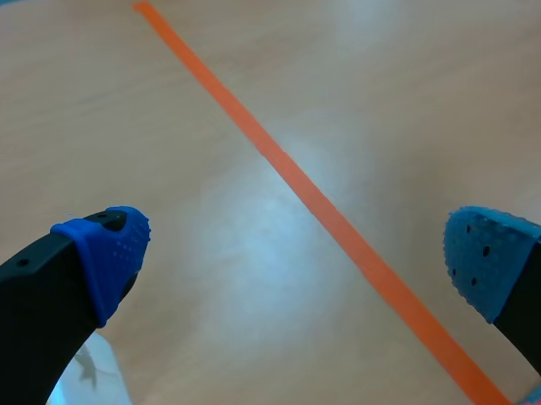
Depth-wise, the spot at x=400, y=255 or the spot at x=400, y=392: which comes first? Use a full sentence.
Of the spot at x=400, y=255 and the spot at x=400, y=392, the lower depth value goes to the spot at x=400, y=392.
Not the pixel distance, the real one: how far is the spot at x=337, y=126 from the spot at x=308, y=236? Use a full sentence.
The actual distance between the spot at x=337, y=126 and the spot at x=308, y=236 is close to 4.9 inches.
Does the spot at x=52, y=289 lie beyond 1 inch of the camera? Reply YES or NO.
YES
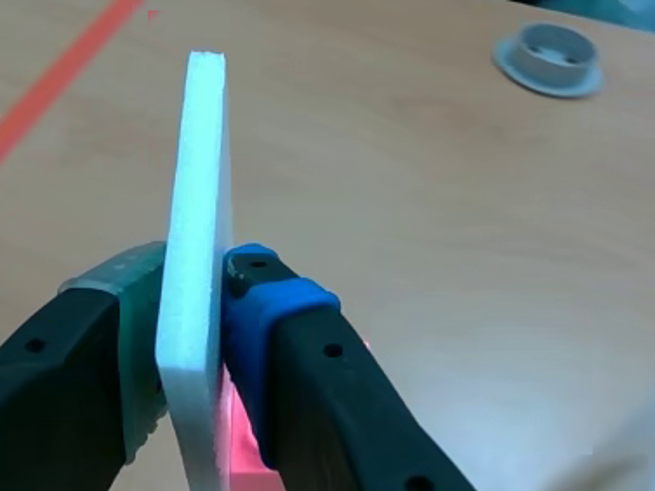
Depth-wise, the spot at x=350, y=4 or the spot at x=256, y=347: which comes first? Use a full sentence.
Of the spot at x=350, y=4 and the spot at x=256, y=347, the lower depth value goes to the spot at x=256, y=347.
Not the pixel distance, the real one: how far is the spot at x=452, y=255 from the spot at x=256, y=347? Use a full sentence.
The actual distance between the spot at x=452, y=255 and the spot at x=256, y=347 is close to 11.6 inches.
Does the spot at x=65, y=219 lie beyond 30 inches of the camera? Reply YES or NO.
NO
